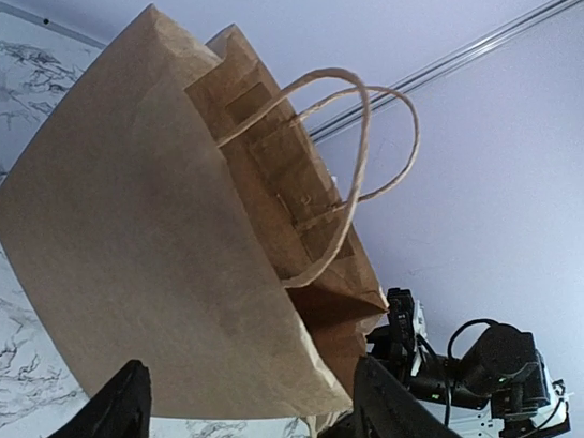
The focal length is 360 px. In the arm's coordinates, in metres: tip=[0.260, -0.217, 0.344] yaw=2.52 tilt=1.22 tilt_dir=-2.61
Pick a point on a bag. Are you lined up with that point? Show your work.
Bag: at (173, 190)
Spot straight below the gripper: (5, 370)
Error right in the image ~ 0.009 m
Error up in the image ~ 0.096 m
Image right, in the arm's axes = (cos(yaw), sin(yaw)) = (cos(2.52), sin(2.52)) = (-0.813, 0.582)
Image up, in the arm's axes = (-sin(yaw), cos(yaw)) = (-0.582, -0.813)
Move = error right * image right + error up * image up = 0.009 * (-0.813, 0.582) + 0.096 * (-0.582, -0.813) = (-0.063, -0.073) m
Target = tip + move = (0.260, -0.217) + (-0.063, -0.073) = (0.197, -0.290) m
Length of the move = sqrt((-0.063)**2 + (-0.073)**2) = 0.096 m
Lined up (within 0.02 m)? 0.096 >= 0.02, so no
